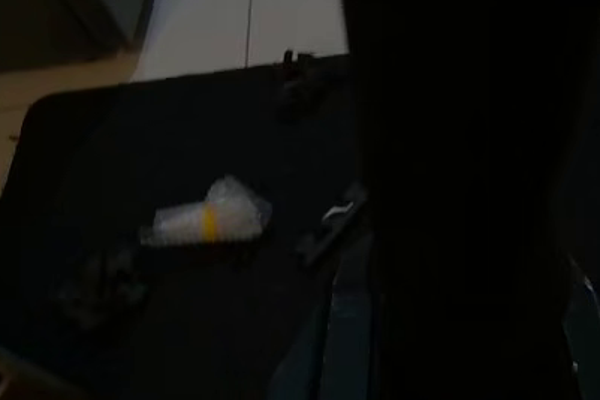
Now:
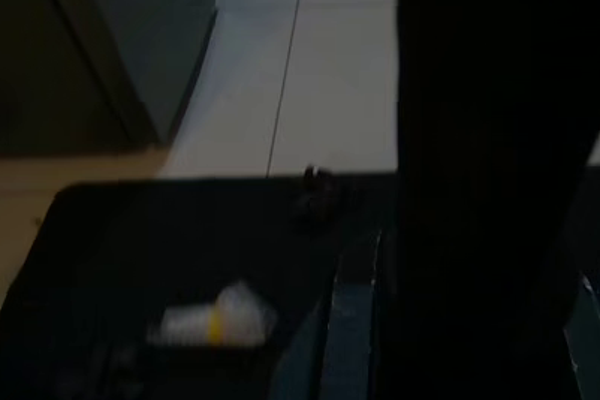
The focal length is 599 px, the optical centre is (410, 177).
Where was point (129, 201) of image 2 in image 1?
[105, 108]
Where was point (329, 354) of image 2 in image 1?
on the gripper
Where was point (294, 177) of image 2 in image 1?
[273, 64]
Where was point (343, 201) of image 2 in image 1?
[328, 85]
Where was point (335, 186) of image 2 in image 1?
[318, 70]
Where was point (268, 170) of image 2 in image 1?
[246, 60]
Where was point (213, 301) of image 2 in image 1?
[203, 199]
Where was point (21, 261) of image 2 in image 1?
[3, 179]
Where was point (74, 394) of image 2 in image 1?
[74, 301]
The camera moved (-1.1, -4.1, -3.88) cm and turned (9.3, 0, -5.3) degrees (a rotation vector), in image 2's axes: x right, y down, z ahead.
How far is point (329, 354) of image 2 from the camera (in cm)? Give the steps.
Same point in image 1: it moves with the camera, so can't triangulate
Depth by eye ≈ 7.3 cm
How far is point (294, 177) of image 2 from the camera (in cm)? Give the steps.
Same point in image 1: (273, 64)
Lens distortion: small
Corrected for the turn = (273, 64) rotated by (-9.3, 0, 5.3) degrees = (282, 151)
Shift in y = 151 - 177 = -26 px
Pixels from centre = 151 - 177 = -26 px
Depth = (focal length · move down - pixels from centre · move ahead) / shift = (599 · (-4.1) - (-26) · (-3.88)) / (-26) = (-2455.9 - 100.88) / (-26) = -2556.78 / (-26) = 98.3 cm
